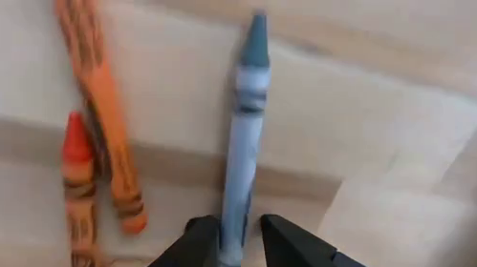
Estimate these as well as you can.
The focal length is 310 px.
What lateral correction lines the TCP up with the grey-blue crayon? Use a full sentence.
The left/right gap between the gripper fingers and the grey-blue crayon measures 0.4 cm to the left.
What's the depth of the grey-blue crayon in this frame? Use a full sentence.
The grey-blue crayon lies at roughly 8.6 cm from the camera.
